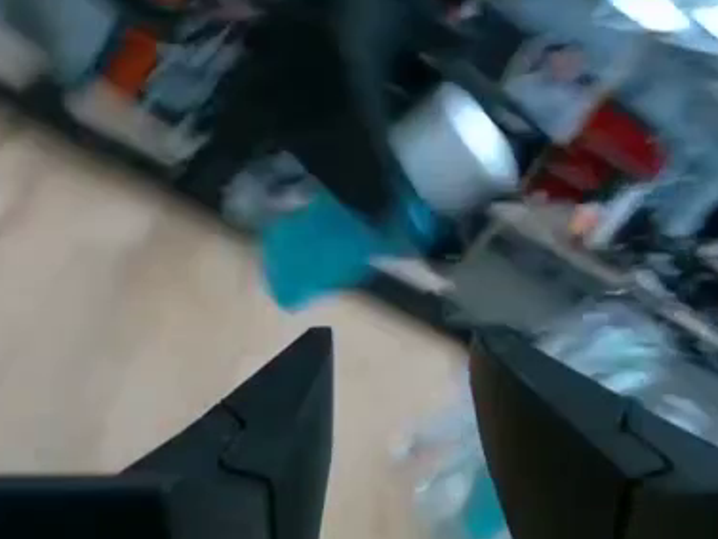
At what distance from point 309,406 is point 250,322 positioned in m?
0.445

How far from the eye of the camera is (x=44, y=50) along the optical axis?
1.801 feet

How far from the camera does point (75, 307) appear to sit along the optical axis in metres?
0.400

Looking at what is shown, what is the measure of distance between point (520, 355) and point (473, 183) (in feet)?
0.348

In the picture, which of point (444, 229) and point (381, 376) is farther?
point (381, 376)

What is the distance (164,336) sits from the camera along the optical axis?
43.1 centimetres

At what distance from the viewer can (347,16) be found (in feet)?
0.581

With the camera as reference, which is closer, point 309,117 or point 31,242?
point 309,117

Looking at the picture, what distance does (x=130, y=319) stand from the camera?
0.425 m

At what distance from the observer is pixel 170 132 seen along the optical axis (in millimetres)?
602

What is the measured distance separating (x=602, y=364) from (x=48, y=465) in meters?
0.362

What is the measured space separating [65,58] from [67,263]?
9.38 inches

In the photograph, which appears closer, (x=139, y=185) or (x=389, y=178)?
(x=389, y=178)

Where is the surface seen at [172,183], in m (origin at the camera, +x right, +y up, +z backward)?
(-0.189, 0.087, -0.616)

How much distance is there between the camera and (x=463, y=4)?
0.749ft

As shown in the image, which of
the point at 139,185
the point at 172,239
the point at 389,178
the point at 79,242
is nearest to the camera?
the point at 389,178

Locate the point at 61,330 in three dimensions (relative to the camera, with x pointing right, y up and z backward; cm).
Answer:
(-18.4, -3.8, -37.7)

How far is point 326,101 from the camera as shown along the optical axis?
7.11 inches

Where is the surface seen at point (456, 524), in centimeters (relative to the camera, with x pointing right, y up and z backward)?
(6.7, -17.5, -43.1)

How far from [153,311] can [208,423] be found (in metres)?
0.399

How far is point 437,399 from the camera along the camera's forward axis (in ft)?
1.966

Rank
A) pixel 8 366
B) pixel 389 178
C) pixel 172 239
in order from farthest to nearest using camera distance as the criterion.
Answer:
pixel 172 239 → pixel 8 366 → pixel 389 178

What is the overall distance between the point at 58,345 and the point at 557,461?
0.356 metres
